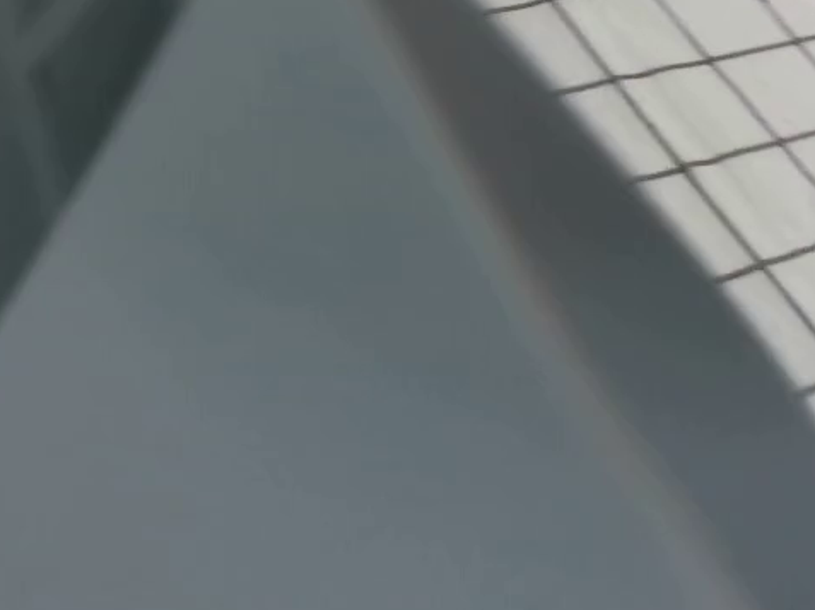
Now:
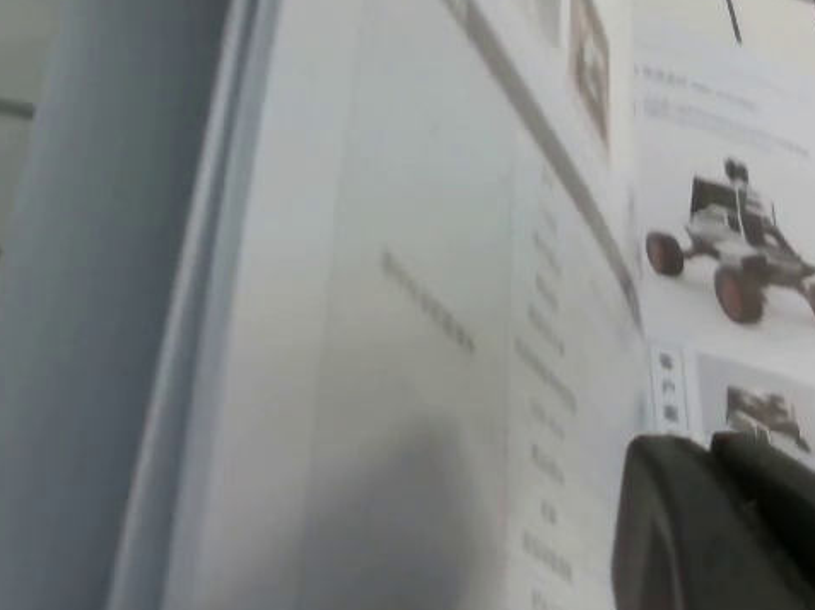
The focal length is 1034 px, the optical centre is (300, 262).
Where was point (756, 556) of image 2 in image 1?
on the gripper
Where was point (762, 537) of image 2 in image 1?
on the gripper
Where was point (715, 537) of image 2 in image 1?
on the gripper
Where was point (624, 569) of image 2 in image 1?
on the gripper
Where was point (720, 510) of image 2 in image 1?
on the gripper
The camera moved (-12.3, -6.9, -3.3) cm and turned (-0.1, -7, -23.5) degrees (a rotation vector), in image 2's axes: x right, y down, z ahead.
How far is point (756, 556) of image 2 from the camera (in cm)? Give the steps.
Match in image 1: it moves with the camera, so can't triangulate
Estimated depth ~ 8.4 cm
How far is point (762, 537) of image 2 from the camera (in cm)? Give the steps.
Match in image 1: it moves with the camera, so can't triangulate
Estimated depth ~ 8.8 cm
